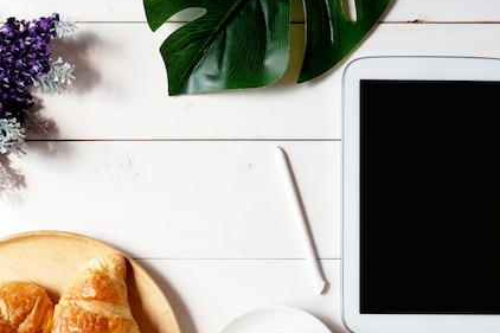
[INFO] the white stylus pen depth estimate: 75.7 cm
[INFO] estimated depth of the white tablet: 74.6 cm
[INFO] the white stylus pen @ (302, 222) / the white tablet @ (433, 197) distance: 10.0 cm
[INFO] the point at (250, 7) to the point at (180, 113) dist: 9.6 cm
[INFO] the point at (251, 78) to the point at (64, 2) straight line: 15.7 cm
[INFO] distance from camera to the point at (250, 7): 74.8 cm
